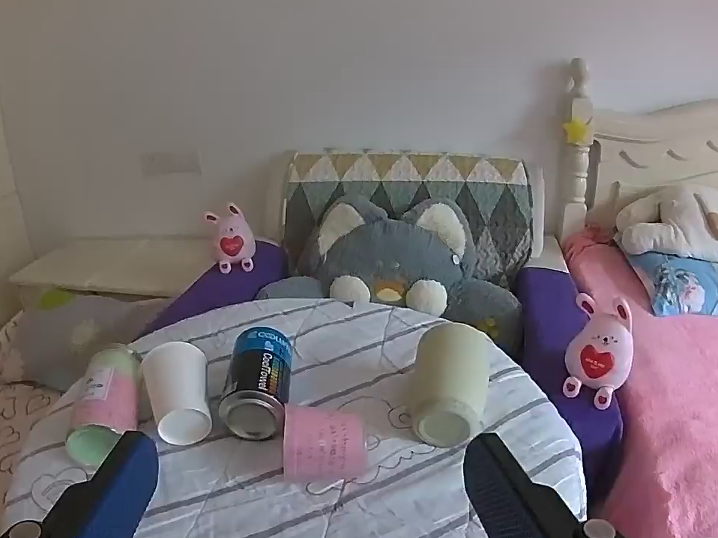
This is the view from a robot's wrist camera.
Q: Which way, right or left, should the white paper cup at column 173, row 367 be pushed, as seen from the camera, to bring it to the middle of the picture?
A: right
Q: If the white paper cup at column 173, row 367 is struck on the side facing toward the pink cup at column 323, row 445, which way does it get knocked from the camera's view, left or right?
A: left
